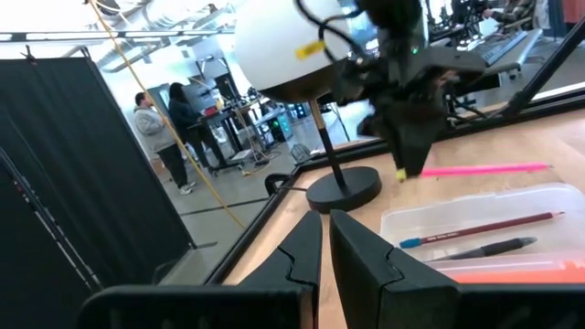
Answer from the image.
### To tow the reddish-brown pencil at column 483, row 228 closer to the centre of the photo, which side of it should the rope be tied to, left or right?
Left.

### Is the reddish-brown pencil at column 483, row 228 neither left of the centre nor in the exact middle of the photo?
Yes.

